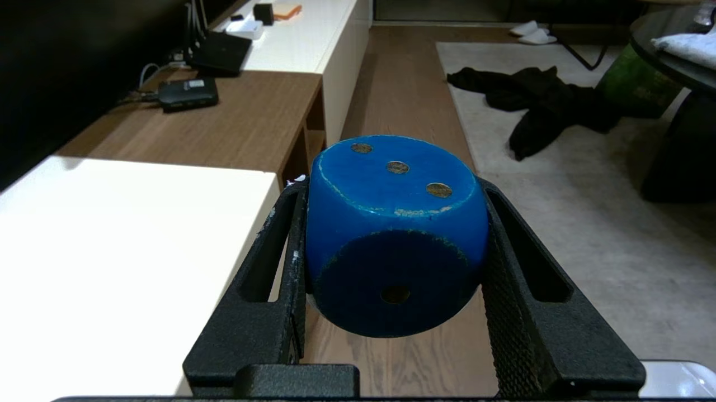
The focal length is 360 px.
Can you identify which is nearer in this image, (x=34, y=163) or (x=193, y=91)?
(x=34, y=163)

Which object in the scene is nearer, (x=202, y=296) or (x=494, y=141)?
(x=202, y=296)

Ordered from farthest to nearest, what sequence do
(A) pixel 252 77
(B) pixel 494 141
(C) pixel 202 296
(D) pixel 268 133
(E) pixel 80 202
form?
1. (B) pixel 494 141
2. (A) pixel 252 77
3. (D) pixel 268 133
4. (E) pixel 80 202
5. (C) pixel 202 296

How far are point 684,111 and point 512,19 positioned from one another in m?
1.823

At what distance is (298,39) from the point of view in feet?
3.220

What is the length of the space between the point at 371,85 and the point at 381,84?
1.88 inches

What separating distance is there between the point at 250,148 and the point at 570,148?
1.200 metres

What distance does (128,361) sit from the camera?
1.130 feet

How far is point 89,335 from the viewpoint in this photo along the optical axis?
1.189 feet

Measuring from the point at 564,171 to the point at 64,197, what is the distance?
131.1cm

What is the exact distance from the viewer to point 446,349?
782 millimetres

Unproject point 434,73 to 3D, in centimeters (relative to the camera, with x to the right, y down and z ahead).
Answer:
(39.2, -64.7, 182.4)

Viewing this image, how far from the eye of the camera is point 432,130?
4.695 ft

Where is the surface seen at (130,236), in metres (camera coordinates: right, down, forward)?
(-0.273, 0.039, 0.449)

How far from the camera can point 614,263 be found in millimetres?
934

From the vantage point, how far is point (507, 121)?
57.79 inches

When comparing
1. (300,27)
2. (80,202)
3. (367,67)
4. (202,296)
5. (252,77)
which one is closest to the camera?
(202,296)

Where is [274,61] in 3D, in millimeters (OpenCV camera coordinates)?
(-187, -336, 865)

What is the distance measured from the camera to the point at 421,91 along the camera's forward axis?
1687 millimetres

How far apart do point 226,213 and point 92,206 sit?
0.177 meters

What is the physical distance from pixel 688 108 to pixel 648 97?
0.619 m

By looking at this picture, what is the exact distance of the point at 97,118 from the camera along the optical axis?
71.1 centimetres
